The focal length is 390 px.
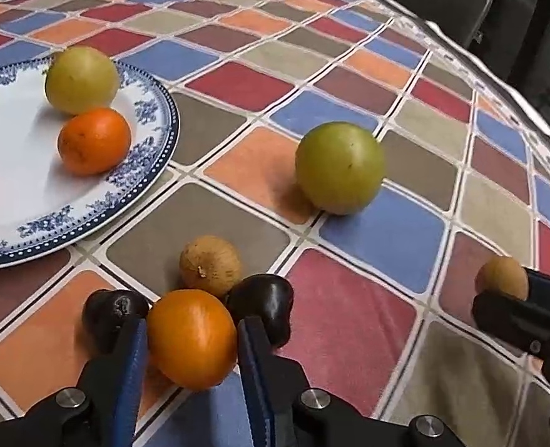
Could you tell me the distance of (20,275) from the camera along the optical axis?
5.91 inches

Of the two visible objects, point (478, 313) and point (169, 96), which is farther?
point (169, 96)

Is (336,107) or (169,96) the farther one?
(336,107)

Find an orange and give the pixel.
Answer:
[192, 338]

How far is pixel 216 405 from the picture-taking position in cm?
13.5

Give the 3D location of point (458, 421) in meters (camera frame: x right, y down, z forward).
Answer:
(0.090, 0.089, 0.148)

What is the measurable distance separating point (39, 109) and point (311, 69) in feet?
0.789

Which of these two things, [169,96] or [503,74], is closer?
[169,96]

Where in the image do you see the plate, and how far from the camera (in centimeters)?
(22, 236), 15.2 centimeters

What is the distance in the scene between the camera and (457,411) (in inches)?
5.95

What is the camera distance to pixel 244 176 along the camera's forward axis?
0.732 ft

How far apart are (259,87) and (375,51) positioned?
203 mm

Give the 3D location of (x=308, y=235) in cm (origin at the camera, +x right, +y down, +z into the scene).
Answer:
(1.8, 0.6, 20.2)

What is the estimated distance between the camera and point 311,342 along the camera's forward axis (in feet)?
0.532

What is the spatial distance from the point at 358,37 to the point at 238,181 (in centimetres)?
32.9

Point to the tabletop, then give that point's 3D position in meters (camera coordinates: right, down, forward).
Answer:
(353, 80), at (0.079, -0.133, 0.344)

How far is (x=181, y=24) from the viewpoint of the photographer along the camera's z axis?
0.376 meters

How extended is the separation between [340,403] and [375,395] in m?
0.086

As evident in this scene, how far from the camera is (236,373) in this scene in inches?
5.72

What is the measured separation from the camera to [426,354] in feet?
0.552
